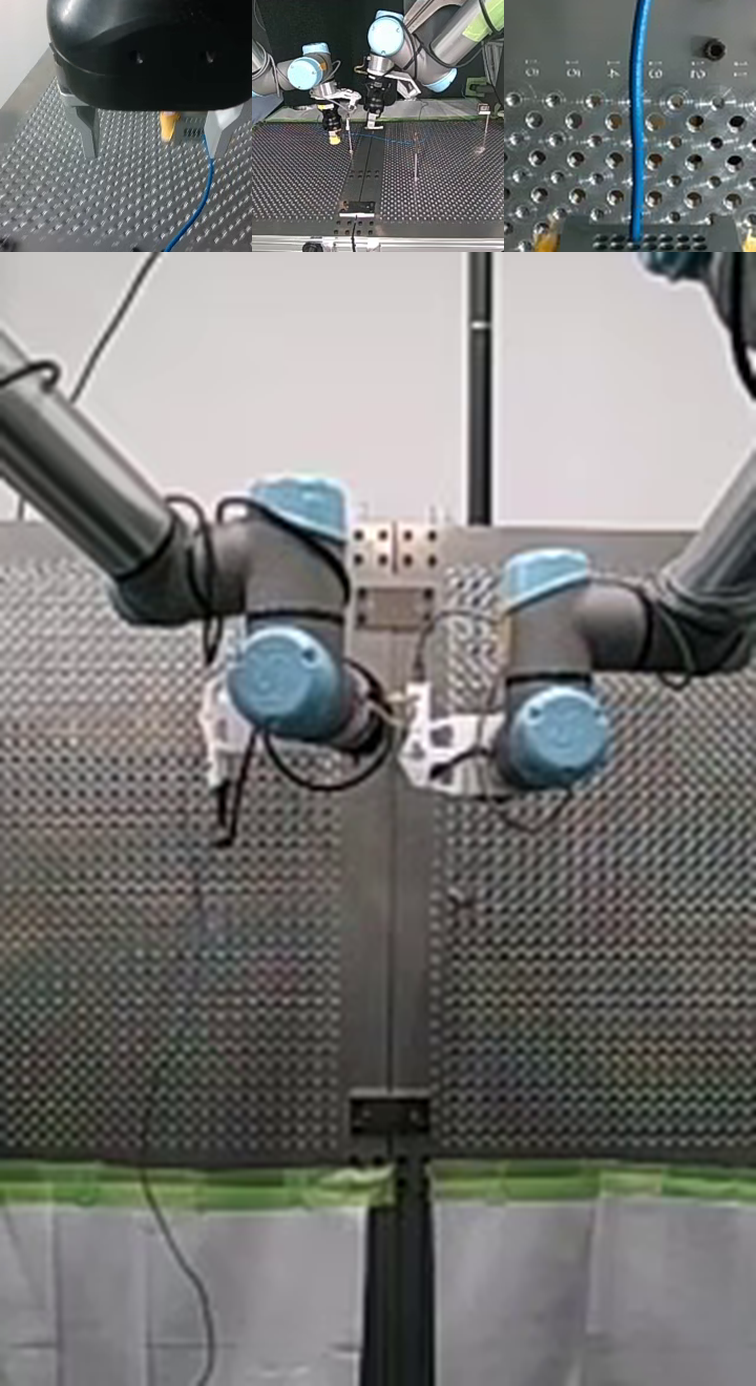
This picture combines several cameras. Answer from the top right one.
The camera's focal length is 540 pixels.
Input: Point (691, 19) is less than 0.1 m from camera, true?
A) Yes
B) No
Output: B) No
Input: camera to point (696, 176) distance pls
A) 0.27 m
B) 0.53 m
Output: A) 0.27 m
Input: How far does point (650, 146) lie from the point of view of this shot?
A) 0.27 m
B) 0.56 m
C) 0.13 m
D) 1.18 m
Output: A) 0.27 m
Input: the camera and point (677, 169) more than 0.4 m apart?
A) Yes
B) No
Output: B) No
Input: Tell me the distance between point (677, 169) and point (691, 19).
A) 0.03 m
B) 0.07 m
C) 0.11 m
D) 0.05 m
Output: B) 0.07 m
